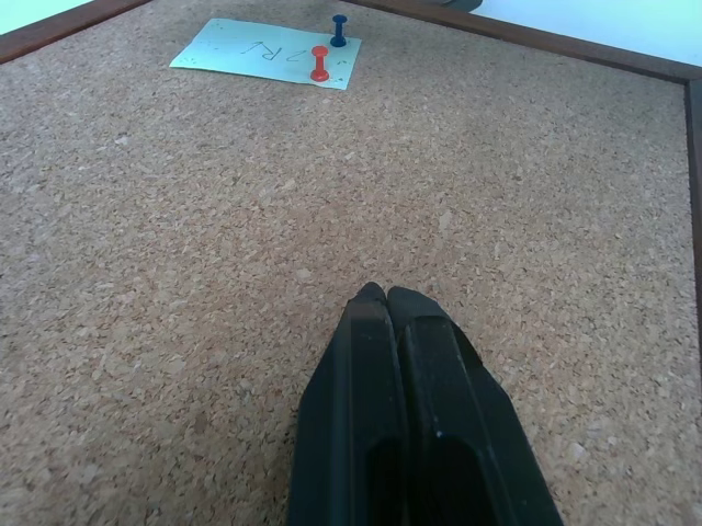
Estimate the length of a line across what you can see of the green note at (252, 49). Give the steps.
True span: about 7.4 cm
Edge pixels: (192, 42), (353, 63)
Span in pixels = sqrt((353 - 192)^2 + (63 - 42)^2) = 162 px
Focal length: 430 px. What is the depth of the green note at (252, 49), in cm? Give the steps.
Depth = focal length * true span / span in pixels = 430 * 7.4 / 162 = 19.6 cm
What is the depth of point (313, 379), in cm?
7.7
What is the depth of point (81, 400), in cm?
8.8
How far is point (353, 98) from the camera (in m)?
0.17
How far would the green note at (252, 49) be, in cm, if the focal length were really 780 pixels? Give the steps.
Depth = focal length * true span / span in pixels = 780 * 7.4 / 162 = 35.6 cm
